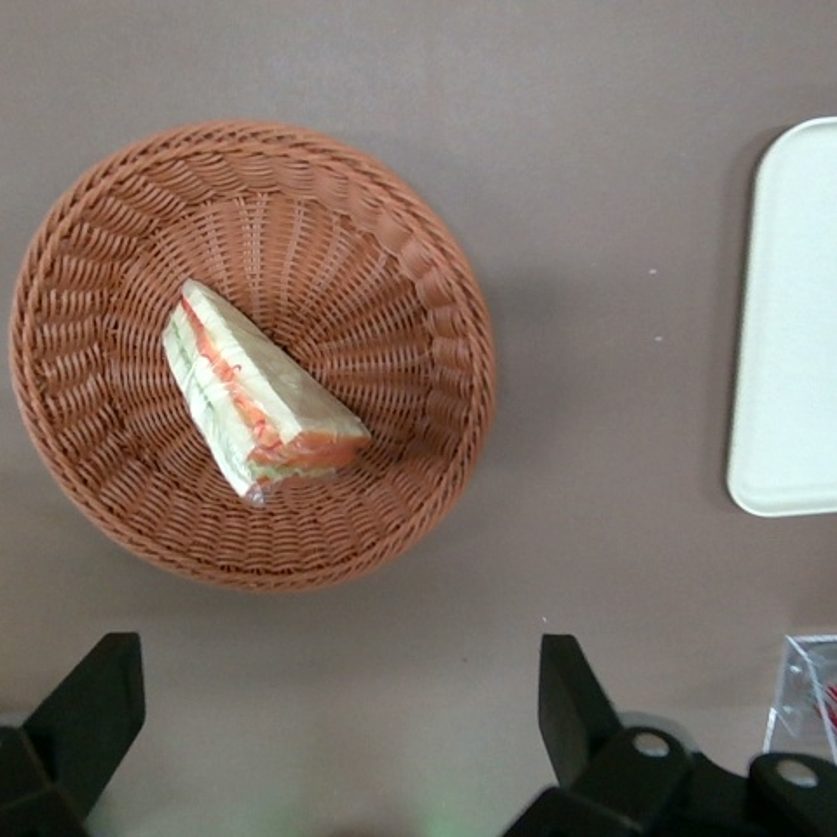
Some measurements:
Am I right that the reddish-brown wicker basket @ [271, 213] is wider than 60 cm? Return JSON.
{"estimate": false}
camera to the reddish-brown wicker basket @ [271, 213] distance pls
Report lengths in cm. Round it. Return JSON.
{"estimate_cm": 42}
